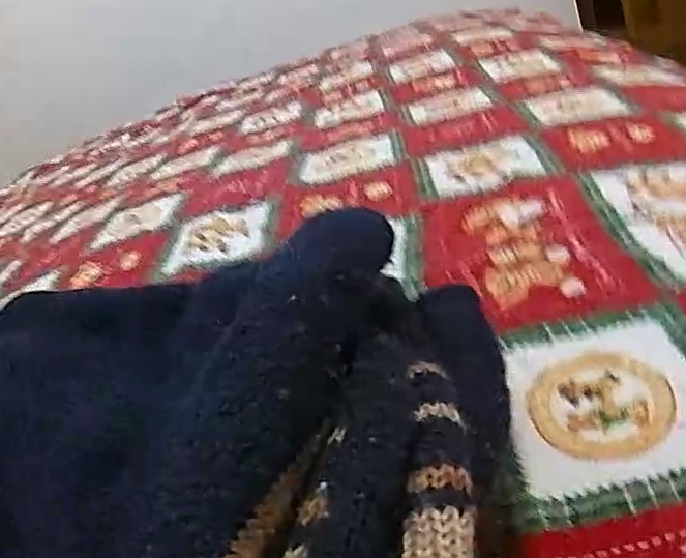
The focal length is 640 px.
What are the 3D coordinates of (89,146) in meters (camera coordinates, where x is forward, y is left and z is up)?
(1.285, 0.526, 0.312)

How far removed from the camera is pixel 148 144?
3.116 ft

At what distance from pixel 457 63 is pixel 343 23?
142.7 cm

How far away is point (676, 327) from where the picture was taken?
21.6 centimetres

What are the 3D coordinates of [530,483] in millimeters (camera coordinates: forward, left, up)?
(176, -57, -58)

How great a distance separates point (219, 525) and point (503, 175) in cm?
33.0

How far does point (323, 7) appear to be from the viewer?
196.4 cm

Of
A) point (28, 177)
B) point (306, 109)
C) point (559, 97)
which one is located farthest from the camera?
point (28, 177)

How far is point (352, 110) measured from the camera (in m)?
0.658

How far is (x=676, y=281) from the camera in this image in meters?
0.241

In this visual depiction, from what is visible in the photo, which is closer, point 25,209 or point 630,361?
point 630,361

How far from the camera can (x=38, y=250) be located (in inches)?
23.96

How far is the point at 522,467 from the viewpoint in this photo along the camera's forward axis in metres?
0.183

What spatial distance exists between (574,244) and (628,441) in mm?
130

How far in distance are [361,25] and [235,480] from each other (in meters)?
2.098

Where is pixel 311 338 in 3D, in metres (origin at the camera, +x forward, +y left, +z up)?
(0.134, 0.007, -0.012)

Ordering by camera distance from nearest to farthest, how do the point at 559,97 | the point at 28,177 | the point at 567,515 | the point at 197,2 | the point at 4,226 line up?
the point at 567,515 < the point at 559,97 < the point at 4,226 < the point at 28,177 < the point at 197,2

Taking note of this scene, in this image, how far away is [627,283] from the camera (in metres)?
0.251

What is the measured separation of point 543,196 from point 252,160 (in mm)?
318

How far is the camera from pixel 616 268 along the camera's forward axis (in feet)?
0.860

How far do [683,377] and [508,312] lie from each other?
3.19 inches

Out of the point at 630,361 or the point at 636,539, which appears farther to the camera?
the point at 630,361

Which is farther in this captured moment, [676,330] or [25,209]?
[25,209]
